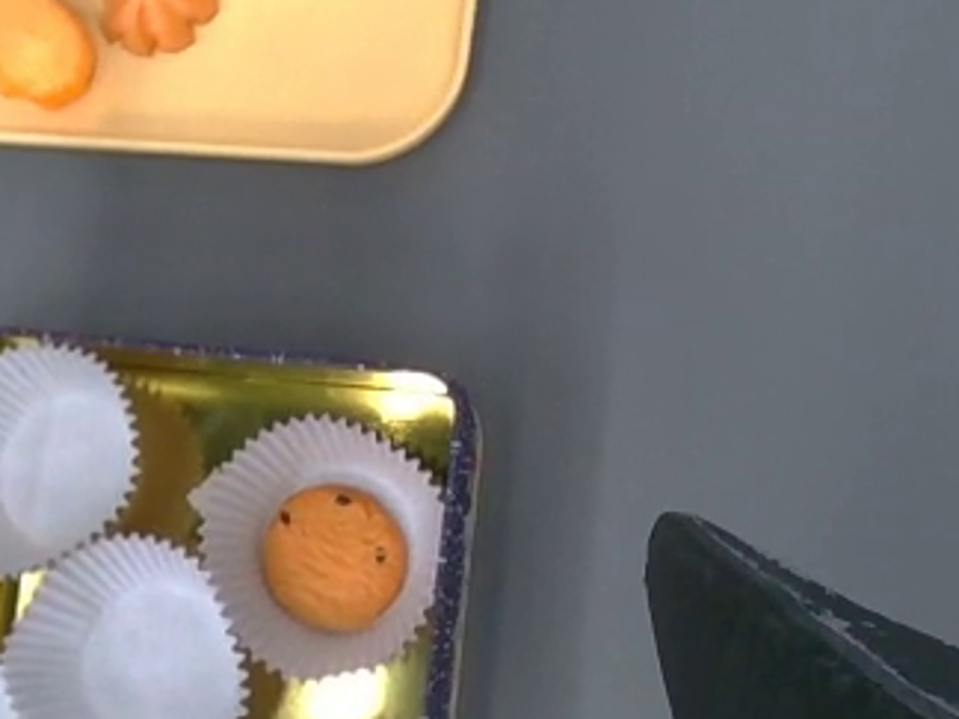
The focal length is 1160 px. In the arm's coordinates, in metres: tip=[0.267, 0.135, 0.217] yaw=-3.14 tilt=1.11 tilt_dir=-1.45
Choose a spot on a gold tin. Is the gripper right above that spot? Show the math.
Gold tin: at (433, 637)
Going straight down, the gripper lands at: (446, 595)
Offset right in the image ≈ -0.003 m
Offset up in the image ≈ -0.010 m
Image right, in the arm's axes = (cos(yaw), sin(yaw)) = (cos(-3.14), sin(-3.14)) = (-1.000, -0.002)
Image up, in the arm's axes = (-sin(yaw), cos(yaw)) = (0.002, -1.000)
Move = offset right × image right + offset up × image up = -0.003 × (-1.000, -0.002) + (-0.010) × (0.002, -1.000) = (0.003, 0.010) m
New position = tip + move = (0.267, 0.135) + (0.003, 0.010) = (0.270, 0.145) m
Distance to move = √(0.003² + 0.010²) = 0.010 m
Lined up (within 0.02 m)? 0.010 < 0.02, so yes
